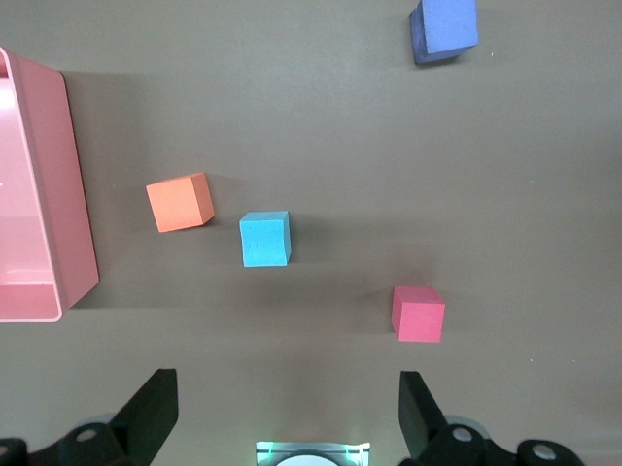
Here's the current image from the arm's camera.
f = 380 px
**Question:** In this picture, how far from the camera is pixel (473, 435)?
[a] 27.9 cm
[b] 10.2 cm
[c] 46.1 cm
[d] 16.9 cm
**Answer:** b

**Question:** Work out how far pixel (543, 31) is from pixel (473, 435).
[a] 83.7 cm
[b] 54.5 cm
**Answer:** b

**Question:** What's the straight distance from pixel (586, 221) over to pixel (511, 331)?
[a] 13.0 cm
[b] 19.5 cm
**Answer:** b

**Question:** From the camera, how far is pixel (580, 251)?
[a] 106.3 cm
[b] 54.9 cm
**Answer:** b

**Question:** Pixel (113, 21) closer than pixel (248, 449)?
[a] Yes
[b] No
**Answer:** a

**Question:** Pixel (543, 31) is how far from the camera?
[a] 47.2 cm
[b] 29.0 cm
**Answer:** a

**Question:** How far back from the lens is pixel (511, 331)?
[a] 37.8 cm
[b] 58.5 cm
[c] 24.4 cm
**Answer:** b

